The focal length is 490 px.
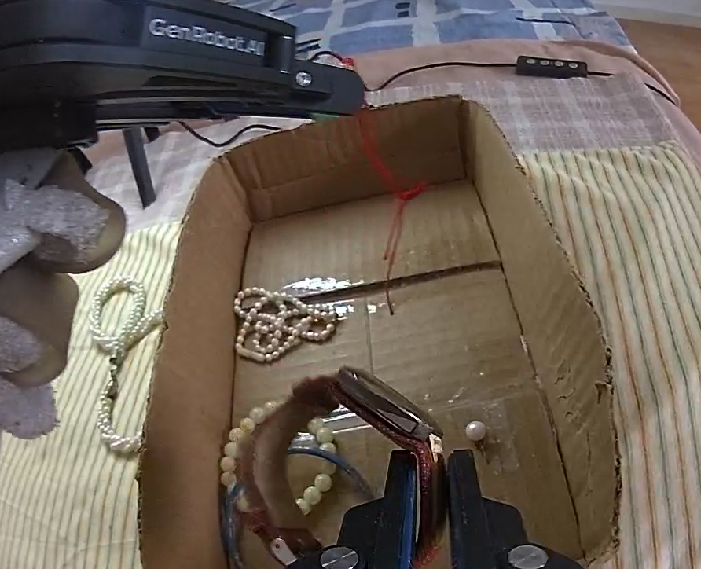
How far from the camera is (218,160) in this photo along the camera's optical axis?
0.290m

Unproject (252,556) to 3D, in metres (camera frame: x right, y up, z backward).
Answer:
(-0.047, -0.117, -0.187)

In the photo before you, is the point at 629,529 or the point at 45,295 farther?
the point at 629,529

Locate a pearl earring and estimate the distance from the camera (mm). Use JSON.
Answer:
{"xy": [475, 428], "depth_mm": 193}

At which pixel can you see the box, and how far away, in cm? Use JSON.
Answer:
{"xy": [566, 288], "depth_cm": 17.7}

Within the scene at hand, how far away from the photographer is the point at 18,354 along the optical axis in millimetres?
99

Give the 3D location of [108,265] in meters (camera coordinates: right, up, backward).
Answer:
(-0.200, 0.020, -0.363)

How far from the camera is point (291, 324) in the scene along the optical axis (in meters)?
0.265

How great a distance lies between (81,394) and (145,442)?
0.487 feet

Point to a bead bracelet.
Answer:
(314,493)

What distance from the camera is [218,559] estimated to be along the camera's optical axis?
181 millimetres

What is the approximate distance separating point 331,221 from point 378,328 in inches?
3.65

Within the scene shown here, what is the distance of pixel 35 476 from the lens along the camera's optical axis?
0.250 metres

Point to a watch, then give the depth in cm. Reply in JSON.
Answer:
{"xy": [389, 403], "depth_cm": 12.1}

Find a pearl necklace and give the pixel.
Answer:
(279, 320)

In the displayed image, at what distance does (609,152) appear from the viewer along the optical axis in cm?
29.9

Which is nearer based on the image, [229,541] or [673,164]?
[229,541]

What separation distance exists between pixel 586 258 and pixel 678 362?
7.9 centimetres

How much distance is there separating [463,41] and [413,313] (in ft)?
1.292

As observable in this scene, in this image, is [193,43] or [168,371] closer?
[193,43]

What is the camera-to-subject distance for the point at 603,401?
142mm

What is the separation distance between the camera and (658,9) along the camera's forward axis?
1.207 metres
